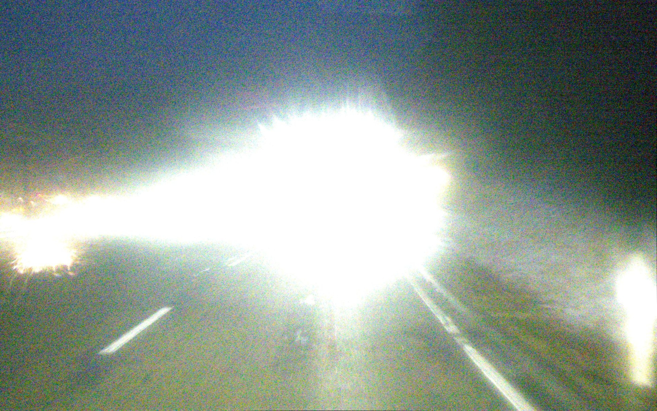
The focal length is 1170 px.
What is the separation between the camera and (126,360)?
405 inches

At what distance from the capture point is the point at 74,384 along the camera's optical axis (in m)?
8.89

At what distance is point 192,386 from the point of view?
9.06 meters

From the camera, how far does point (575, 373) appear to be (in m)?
8.98

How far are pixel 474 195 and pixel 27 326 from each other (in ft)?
167

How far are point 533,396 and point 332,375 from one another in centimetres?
175

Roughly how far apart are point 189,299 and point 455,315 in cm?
368

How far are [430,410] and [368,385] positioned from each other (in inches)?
41.3

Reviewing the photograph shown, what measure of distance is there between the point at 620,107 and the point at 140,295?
41.1 ft

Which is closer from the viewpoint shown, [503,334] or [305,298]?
[503,334]

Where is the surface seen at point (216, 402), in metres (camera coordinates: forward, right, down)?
(8.11, -0.76, 1.39)

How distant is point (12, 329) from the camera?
488 inches

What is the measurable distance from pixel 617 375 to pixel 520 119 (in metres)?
43.9

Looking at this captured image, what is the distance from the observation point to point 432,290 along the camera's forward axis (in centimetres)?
1782

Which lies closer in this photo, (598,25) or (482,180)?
(598,25)

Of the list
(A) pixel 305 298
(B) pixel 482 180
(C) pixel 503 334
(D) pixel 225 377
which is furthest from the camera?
(B) pixel 482 180

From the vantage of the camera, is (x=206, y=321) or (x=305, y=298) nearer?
(x=206, y=321)

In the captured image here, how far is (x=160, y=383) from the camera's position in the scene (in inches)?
354

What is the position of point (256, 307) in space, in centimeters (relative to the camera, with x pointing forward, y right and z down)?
(1482, -89, 133)

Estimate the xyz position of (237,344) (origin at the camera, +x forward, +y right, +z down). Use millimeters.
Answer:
(11394, -862, 1377)

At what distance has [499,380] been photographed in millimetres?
9485

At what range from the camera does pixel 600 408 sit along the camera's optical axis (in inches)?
353

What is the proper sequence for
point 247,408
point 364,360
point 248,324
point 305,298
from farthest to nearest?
point 305,298
point 248,324
point 364,360
point 247,408
